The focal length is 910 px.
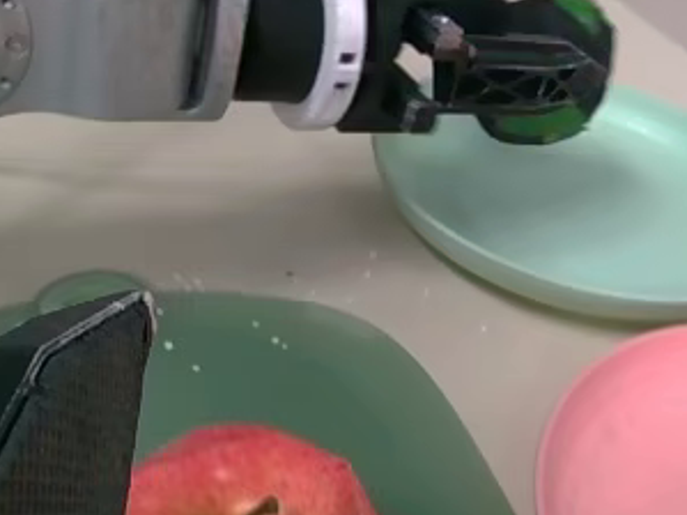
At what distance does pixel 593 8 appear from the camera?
13.44 inches

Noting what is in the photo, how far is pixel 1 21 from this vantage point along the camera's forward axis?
23.3 centimetres

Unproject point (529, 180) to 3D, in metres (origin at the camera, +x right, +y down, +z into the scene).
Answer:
(0.087, -0.036, 0.424)

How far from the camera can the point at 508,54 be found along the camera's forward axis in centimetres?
30.9

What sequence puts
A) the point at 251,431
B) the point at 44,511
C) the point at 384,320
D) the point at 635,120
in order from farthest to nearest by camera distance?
the point at 635,120, the point at 384,320, the point at 251,431, the point at 44,511

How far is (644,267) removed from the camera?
0.375m

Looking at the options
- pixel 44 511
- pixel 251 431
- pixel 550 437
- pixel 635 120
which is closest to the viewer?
pixel 44 511

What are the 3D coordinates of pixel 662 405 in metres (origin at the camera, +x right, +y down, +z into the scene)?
(0.108, 0.050, 0.304)

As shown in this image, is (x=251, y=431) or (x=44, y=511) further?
(x=251, y=431)

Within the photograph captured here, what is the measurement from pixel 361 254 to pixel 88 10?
15.5 centimetres

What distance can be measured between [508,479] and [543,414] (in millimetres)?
34

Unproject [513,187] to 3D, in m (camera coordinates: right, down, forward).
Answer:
(0.079, -0.032, 0.418)

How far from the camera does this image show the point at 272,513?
0.568 feet

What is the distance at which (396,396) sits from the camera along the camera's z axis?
0.969ft

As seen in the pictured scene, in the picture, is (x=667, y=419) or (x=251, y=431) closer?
(x=251, y=431)

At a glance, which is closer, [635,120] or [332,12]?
[332,12]

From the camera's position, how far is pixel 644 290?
0.359 meters

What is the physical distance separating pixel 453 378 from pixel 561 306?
0.193ft

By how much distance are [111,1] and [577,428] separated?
0.188 meters

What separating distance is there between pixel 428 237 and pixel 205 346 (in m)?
0.109

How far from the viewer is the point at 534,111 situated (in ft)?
1.105

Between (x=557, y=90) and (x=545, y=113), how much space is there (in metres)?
0.012

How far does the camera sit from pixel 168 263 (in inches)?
13.39
